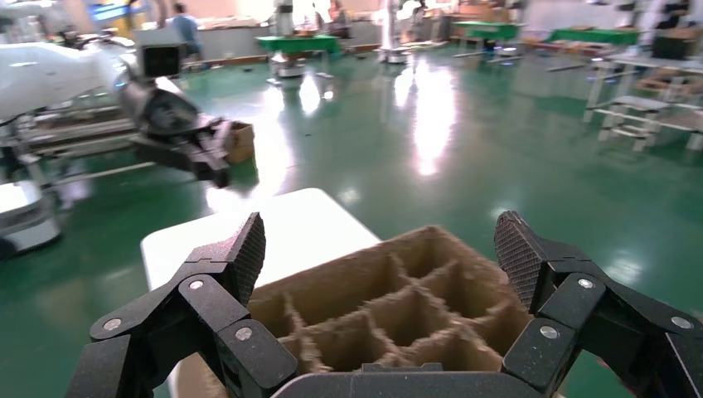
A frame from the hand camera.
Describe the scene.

A black two-fingered gripper is above a brown cardboard box with dividers, beside a white surface. Beyond it is a large room with a shiny green floor, a robot arm on the left, and several tables and workstations in the background.

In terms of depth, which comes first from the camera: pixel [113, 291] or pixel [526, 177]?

pixel [113, 291]

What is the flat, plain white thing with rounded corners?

A white tabletop or board

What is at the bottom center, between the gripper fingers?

It is a brown cardboard box divided into compartments.

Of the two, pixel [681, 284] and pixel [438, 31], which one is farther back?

pixel [438, 31]

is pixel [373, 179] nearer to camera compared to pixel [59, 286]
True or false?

false

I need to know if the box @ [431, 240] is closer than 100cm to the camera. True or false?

true

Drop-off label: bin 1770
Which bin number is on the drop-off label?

Bin 1770

